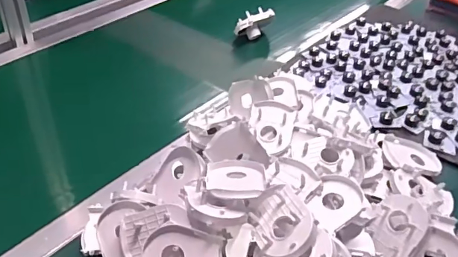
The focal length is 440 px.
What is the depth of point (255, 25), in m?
0.918
